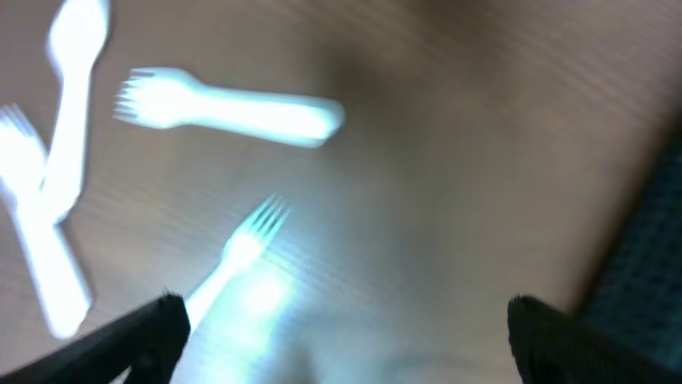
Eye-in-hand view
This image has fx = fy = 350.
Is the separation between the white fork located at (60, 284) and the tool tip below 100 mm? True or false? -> false
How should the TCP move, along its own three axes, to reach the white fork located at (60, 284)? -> left 219 mm / down 109 mm / forward 136 mm
